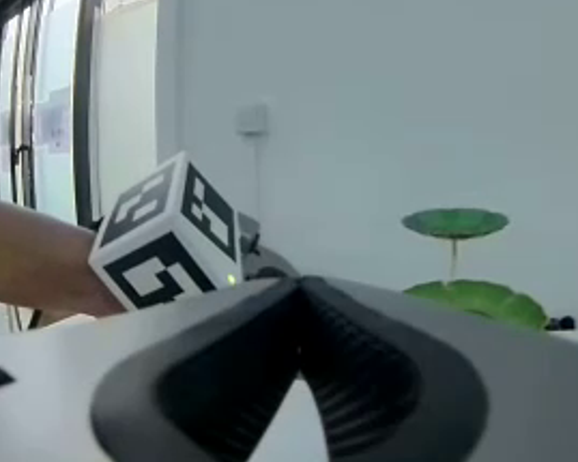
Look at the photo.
Input: How much is the distance from point (56,29) to point (465,295)? (in inches)
Output: 104.1 inches
Input: From the camera's viewpoint, is point (224,82) closer in than point (192,222)? Reply YES or NO.
Output: NO
Input: In this picture, how far from the camera is point (145,284)? (in inches)
Output: 7.0 inches
Input: How far is point (465,295) from me, looking through this camera? (in inches)
Output: 18.3 inches
Input: depth of point (387,18)
(in inches)
Output: 25.9 inches
